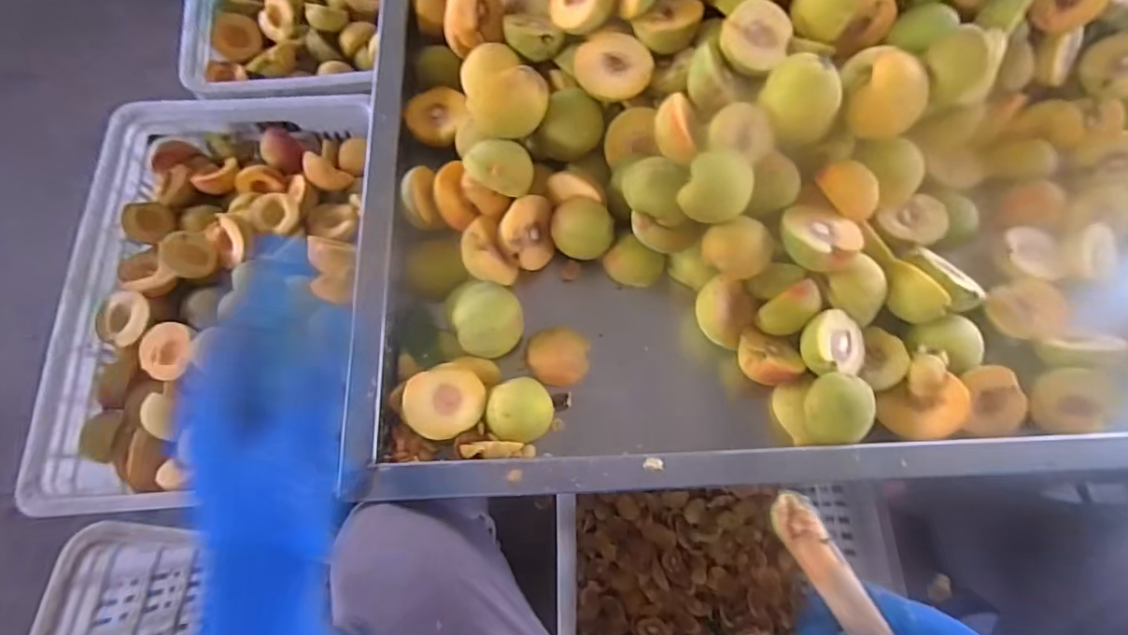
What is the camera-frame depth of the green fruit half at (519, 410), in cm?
45.9
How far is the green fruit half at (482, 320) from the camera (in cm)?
47.4
